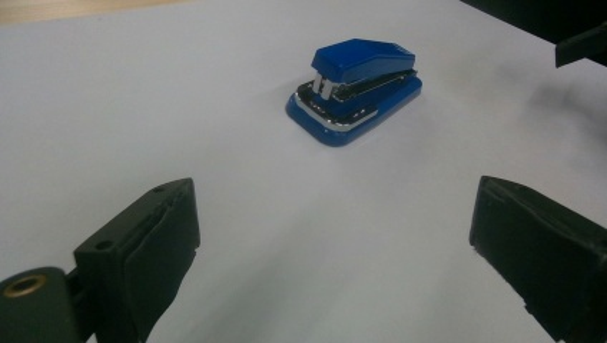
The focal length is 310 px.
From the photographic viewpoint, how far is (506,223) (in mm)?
78

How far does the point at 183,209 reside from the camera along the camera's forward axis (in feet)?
0.271

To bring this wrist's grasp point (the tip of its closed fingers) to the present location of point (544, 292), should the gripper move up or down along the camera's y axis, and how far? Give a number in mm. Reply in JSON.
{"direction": "down", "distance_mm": 21}

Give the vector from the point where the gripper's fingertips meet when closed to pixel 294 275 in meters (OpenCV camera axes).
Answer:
(-0.015, 0.045, 0.042)

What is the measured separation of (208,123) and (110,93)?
0.231ft

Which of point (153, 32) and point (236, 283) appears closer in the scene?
point (236, 283)

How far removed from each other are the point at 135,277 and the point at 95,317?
0.033ft

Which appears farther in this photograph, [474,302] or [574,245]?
[474,302]

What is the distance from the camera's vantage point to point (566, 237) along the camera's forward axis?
0.206 feet

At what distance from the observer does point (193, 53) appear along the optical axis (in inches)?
10.31

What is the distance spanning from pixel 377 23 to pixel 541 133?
221mm

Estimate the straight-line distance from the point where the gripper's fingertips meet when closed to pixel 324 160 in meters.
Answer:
0.099

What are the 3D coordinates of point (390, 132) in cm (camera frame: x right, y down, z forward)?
(7.0, -3.1, 24.5)

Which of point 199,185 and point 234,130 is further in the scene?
point 234,130

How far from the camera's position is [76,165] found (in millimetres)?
170

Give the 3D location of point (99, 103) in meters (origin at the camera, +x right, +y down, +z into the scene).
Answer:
(-0.134, -0.045, 0.204)

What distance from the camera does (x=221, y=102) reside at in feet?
0.751

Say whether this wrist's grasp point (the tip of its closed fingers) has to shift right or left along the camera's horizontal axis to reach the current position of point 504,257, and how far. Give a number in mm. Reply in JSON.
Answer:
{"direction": "right", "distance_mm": 42}

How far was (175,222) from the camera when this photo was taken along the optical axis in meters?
0.078

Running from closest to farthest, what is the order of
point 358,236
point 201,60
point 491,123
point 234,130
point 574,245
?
point 574,245 < point 358,236 < point 234,130 < point 201,60 < point 491,123

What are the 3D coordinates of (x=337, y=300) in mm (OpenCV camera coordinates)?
(17, 63, 150)

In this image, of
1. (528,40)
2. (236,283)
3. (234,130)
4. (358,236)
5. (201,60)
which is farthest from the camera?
(528,40)

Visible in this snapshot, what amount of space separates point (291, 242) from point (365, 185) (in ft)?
0.221

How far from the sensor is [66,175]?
0.165m

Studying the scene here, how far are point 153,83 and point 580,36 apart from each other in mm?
386

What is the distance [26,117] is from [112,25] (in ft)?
0.407

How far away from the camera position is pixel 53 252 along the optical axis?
0.138 metres
